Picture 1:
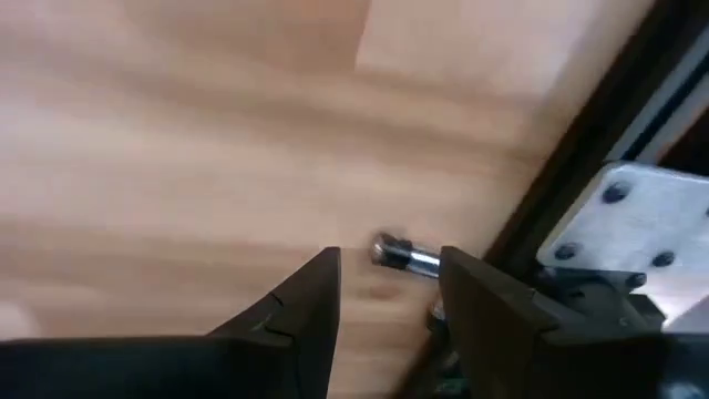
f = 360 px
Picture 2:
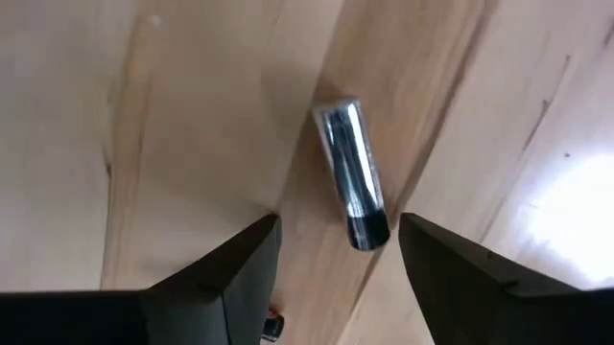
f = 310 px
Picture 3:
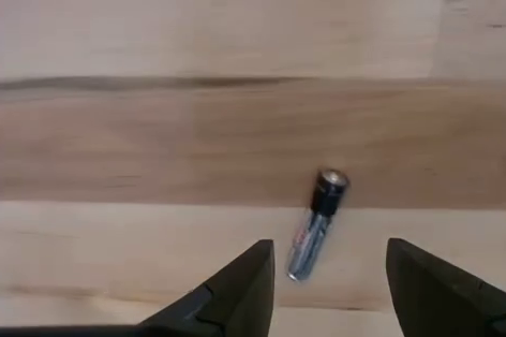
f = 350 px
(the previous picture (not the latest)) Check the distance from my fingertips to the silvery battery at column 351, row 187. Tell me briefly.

Roughly 2.3 cm.

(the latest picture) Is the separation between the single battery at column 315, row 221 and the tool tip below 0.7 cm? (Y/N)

N

